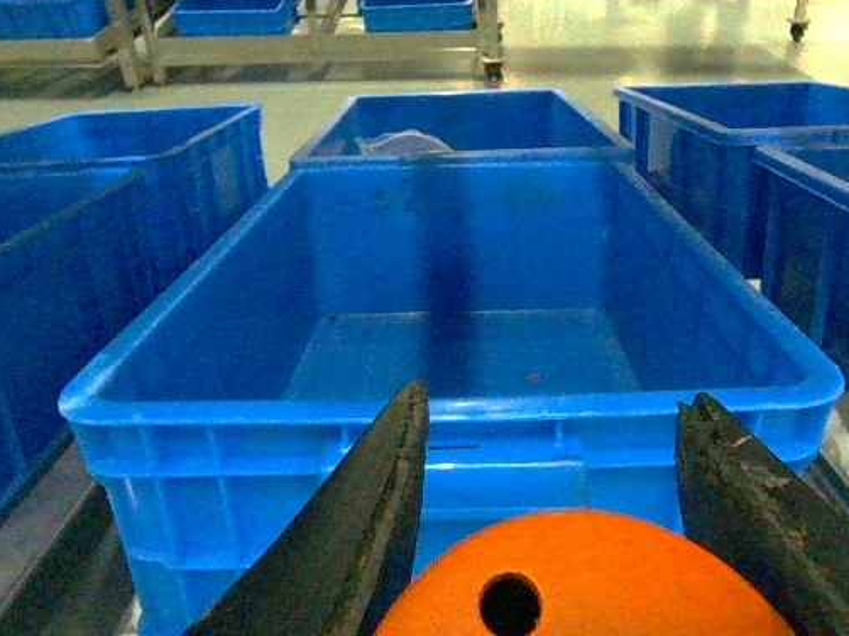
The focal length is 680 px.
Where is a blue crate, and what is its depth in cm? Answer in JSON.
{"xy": [459, 406], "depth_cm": 27.3}
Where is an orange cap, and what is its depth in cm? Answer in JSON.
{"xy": [584, 575], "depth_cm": 6.5}
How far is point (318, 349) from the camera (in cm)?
65.3
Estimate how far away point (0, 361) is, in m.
0.47
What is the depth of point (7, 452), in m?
0.48
